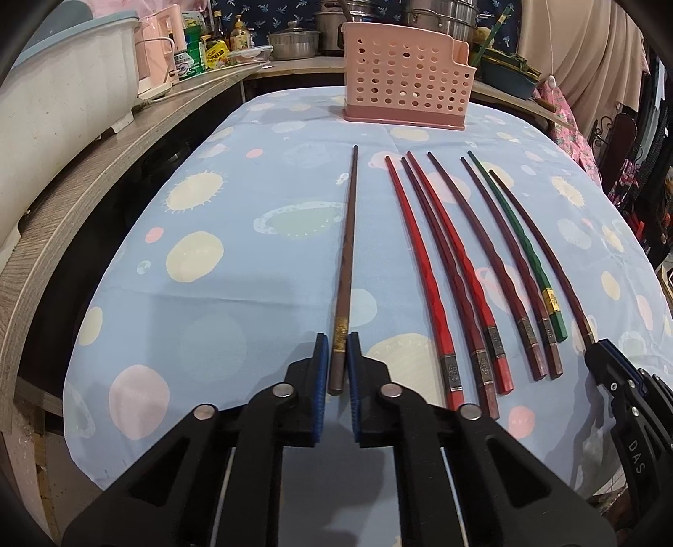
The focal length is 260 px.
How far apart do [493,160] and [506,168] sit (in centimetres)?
2.0

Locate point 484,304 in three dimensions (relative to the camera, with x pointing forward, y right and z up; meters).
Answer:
(0.135, 0.087, -0.019)

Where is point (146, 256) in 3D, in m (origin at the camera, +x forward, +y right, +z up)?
(0.166, -0.153, 0.013)

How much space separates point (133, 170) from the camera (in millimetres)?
382

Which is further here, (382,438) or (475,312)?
(475,312)

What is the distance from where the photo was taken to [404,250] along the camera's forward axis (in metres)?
0.167

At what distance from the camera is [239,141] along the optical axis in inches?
10.93

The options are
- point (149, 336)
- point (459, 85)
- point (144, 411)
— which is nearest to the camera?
point (144, 411)

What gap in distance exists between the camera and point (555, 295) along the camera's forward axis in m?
0.141

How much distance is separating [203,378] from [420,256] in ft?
0.483

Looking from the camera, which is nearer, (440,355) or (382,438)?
(382,438)

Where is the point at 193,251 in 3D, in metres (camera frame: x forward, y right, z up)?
(0.168, -0.105, 0.016)

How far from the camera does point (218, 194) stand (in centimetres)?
20.9

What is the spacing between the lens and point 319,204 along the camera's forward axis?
0.640 ft

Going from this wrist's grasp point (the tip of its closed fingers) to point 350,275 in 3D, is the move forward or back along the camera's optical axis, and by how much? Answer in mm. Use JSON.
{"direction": "forward", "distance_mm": 22}

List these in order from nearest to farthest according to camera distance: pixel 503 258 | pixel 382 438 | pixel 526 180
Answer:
pixel 382 438 → pixel 503 258 → pixel 526 180

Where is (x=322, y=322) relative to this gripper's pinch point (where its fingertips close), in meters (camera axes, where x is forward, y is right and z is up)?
(0.006, -0.007, 0.008)

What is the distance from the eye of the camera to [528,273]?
0.149m

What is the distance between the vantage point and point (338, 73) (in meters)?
0.514

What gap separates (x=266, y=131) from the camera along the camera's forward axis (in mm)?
292

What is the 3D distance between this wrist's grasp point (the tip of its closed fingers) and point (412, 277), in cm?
6.1

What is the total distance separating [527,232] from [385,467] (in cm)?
21.0

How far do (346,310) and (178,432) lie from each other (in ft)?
0.335

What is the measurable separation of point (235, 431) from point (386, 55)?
0.371 metres

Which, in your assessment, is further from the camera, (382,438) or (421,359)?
(421,359)

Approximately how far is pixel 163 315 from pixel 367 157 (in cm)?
22.6

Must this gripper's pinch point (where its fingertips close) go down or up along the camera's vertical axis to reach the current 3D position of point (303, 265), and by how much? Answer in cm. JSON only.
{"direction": "up", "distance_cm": 3.9}
